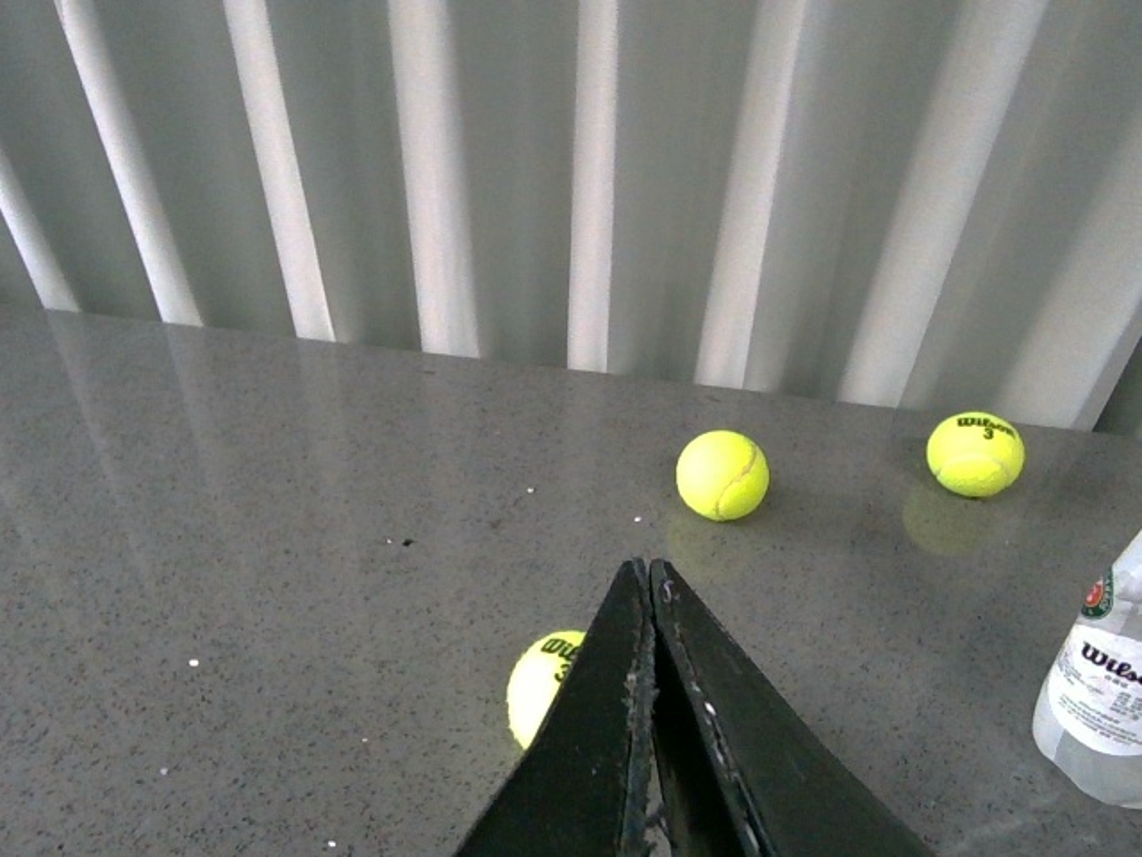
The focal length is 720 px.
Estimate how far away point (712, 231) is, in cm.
63.8
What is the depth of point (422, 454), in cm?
59.7
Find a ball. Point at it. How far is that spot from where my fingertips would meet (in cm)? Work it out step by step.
Where the fingertips would meet: pixel (632, 589), depth ≈ 10.2 cm
Ball: pixel (723, 468), depth ≈ 50.7 cm
Forward = object depth − fingertip depth = 50.7 − 10.2 = 40.5 cm
Right of the fingertips ≈ 10.0 cm
Down from the fingertips ≈ 0.0 cm
Straight-line distance = √(forward² + right² + down²) = √(40.5² + 10.0² + 0.0²) = 41.7 cm
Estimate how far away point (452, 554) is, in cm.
49.7
